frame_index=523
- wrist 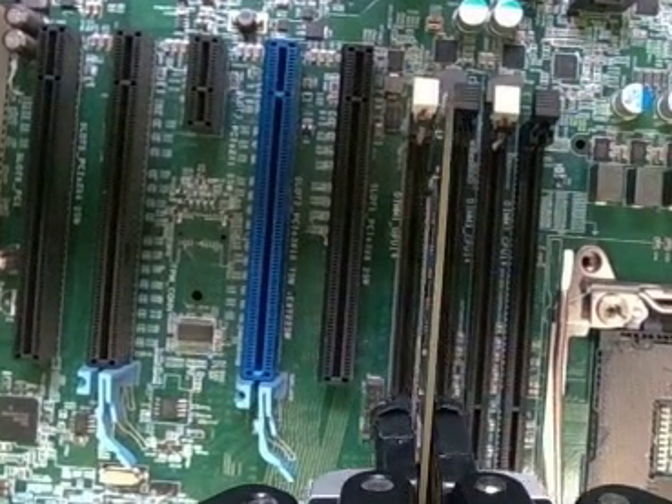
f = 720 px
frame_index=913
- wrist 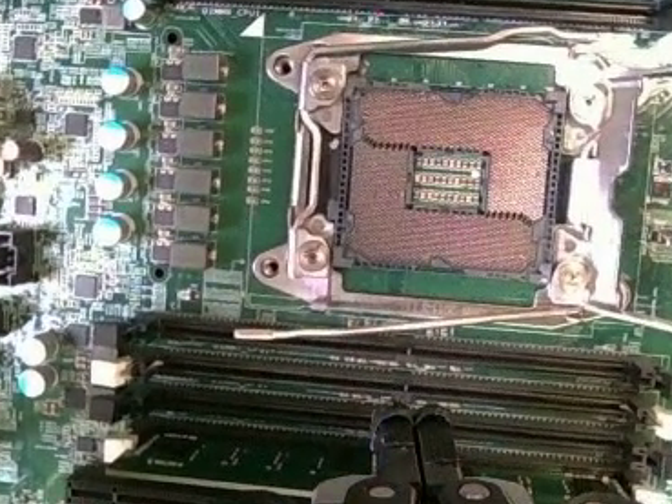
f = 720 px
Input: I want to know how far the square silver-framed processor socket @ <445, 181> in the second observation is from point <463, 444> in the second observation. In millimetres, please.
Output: 74
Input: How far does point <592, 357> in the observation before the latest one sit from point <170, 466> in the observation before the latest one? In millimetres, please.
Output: 121
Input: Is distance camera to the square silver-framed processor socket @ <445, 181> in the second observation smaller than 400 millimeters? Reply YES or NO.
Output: YES
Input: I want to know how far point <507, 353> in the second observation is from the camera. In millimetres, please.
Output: 195
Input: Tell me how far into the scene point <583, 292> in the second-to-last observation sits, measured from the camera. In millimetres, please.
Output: 196
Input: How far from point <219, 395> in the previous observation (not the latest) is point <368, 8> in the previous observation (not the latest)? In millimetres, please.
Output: 116
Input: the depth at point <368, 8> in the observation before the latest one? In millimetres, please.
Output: 199
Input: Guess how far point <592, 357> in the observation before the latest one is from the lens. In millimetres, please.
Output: 196
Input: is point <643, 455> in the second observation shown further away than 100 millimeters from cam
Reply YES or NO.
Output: YES
